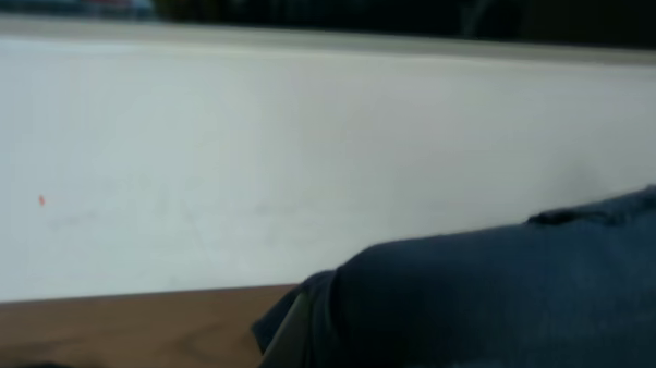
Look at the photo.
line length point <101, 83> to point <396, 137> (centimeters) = 36.6
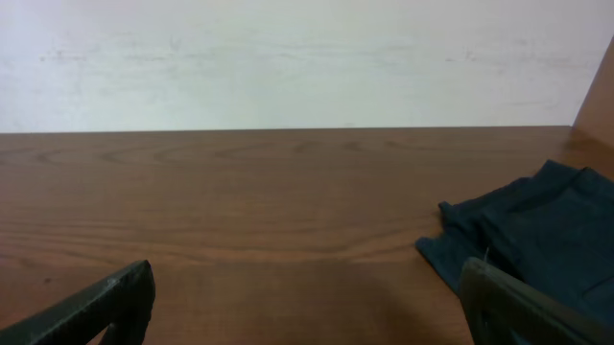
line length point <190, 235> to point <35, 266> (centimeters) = 15.5
